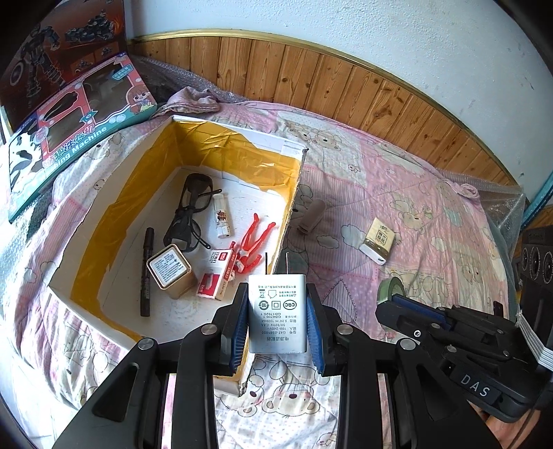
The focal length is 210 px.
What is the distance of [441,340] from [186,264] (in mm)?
260

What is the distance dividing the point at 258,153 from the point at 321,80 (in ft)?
1.21

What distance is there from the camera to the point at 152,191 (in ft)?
1.01

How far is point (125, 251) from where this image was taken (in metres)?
0.27

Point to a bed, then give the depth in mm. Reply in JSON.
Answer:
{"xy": [408, 193], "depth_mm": 490}

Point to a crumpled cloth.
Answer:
[194, 100]

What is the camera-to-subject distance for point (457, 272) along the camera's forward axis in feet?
1.26

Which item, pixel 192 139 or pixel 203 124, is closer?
pixel 203 124

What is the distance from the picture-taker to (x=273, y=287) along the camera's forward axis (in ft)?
0.35

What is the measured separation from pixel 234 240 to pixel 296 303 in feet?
0.77

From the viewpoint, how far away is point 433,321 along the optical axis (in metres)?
0.10

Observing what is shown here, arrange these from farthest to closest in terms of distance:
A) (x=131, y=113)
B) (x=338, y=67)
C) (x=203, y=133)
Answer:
(x=338, y=67) → (x=131, y=113) → (x=203, y=133)

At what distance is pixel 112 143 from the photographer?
1.090ft

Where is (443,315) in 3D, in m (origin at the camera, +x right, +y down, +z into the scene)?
(0.127, 0.062, 0.115)

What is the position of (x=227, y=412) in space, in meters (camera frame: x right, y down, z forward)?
(-0.063, 0.229, 0.196)

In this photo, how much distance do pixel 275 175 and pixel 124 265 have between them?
28.3 centimetres

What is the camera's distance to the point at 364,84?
44.2 centimetres

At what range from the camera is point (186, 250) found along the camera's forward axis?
0.945 feet

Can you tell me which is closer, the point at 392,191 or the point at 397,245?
the point at 397,245
